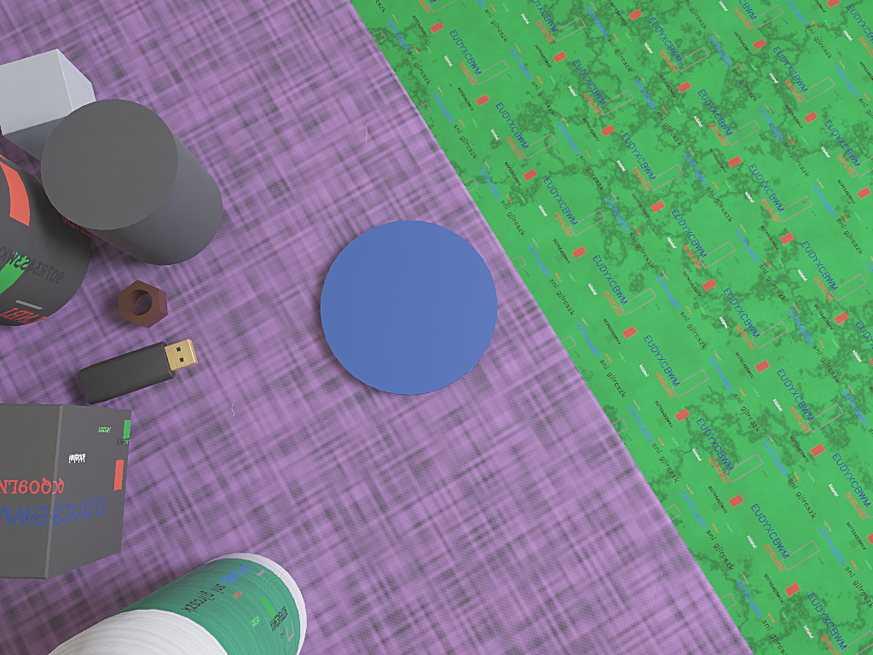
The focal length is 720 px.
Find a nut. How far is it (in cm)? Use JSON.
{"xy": [133, 296], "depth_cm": 34.6}
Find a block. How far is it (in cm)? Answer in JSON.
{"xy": [39, 98], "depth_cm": 33.1}
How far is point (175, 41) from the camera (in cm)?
37.1
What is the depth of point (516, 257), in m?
1.224
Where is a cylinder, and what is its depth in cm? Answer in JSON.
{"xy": [130, 182], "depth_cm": 29.5}
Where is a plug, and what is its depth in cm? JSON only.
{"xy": [135, 370], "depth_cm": 33.9}
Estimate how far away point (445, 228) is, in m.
0.352
